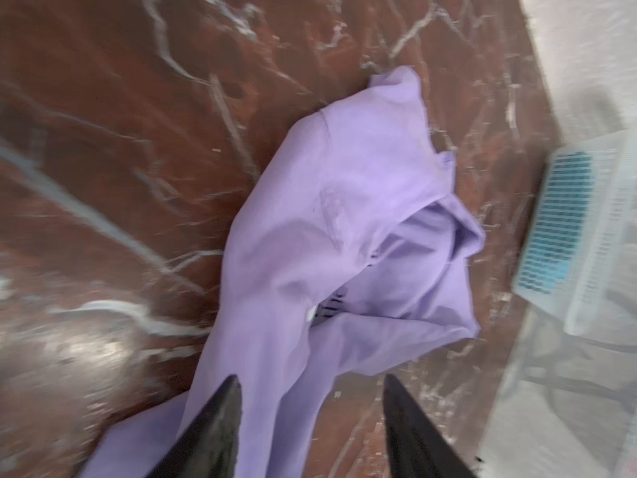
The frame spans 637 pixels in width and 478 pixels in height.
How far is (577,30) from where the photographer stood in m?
0.420

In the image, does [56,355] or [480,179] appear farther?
[480,179]

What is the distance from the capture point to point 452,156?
333 millimetres

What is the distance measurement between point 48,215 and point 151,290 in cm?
6.3

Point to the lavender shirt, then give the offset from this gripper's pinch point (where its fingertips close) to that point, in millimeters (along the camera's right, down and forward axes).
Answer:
[344,207], offset (22, -72, 103)

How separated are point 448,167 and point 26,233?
1.220ft

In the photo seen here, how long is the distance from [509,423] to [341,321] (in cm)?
72.0

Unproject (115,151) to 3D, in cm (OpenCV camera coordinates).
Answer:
(-11.2, -4.5, 14.4)

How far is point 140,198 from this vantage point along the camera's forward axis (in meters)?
0.155

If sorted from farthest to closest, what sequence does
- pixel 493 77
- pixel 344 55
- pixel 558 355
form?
pixel 558 355 → pixel 493 77 → pixel 344 55

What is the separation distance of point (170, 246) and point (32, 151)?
0.076 m

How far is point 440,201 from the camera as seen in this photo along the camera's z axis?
258mm

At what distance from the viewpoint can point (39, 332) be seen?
0.140 meters

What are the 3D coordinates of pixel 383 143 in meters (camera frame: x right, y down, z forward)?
(0.048, -0.067, 0.202)

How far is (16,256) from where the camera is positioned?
0.424ft

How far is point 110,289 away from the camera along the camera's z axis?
6.12 inches

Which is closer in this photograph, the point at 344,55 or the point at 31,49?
the point at 31,49

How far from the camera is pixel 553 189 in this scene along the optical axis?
52.1 cm
